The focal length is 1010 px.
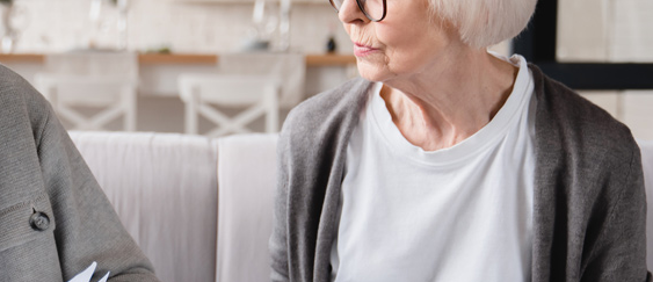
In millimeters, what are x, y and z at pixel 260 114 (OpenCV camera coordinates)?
(-349, -140, 5342)

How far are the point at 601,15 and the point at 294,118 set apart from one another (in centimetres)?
183

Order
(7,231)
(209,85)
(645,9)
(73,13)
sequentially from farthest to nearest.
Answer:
(73,13)
(209,85)
(645,9)
(7,231)

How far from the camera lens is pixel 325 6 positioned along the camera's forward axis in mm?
7430

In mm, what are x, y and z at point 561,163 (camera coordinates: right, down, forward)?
(276, 27, 1277)

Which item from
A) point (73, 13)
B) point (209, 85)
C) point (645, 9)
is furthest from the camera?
point (73, 13)

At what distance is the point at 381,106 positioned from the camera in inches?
54.9

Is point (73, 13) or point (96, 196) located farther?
point (73, 13)

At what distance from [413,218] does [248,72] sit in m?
3.91

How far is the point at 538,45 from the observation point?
2.48 meters

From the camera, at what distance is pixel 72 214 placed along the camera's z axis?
4.21 ft

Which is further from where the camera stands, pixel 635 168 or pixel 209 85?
pixel 209 85

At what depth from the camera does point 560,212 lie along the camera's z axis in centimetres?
127

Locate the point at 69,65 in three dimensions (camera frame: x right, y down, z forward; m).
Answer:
(-1.30, -0.39, 5.04)

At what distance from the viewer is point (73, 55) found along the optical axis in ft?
16.5

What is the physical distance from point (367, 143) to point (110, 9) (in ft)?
20.3

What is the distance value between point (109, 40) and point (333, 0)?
6.12m

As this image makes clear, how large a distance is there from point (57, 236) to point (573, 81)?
1.52 meters

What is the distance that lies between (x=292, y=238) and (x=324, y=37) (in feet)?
20.5

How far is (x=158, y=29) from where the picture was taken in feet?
24.4

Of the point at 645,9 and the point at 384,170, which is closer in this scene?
the point at 384,170

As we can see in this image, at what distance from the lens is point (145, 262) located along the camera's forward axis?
1315 mm

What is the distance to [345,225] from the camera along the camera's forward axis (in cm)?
135
